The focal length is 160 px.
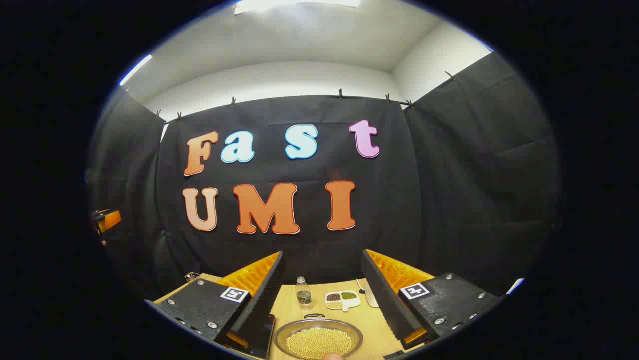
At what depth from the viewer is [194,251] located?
729 mm

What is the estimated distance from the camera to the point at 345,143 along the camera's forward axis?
0.939m

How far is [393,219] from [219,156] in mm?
1177

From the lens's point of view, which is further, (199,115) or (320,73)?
(320,73)

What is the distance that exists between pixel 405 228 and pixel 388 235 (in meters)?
0.120

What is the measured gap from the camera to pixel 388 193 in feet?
2.992

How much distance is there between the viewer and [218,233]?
778mm

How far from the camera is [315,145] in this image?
925 mm

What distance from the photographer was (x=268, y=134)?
0.924 meters

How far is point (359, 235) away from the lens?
870 mm

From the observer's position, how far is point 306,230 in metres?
0.845

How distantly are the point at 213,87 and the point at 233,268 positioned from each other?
264.9cm

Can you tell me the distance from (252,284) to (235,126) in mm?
1126

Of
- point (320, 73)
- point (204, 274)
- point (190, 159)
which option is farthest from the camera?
point (320, 73)

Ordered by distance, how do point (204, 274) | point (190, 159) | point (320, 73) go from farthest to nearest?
point (320, 73)
point (190, 159)
point (204, 274)

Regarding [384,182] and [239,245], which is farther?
[384,182]

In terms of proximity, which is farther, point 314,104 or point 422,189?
point 314,104

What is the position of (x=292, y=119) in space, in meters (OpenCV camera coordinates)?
(-0.180, -0.477, 0.957)

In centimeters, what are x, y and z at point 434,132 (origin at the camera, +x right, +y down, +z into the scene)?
(72.6, -37.4, 78.5)

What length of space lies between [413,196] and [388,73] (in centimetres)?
246.3

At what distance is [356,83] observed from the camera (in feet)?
6.273

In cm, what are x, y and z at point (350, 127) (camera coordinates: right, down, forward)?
(19.0, -40.6, 95.5)

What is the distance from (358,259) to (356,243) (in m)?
0.123
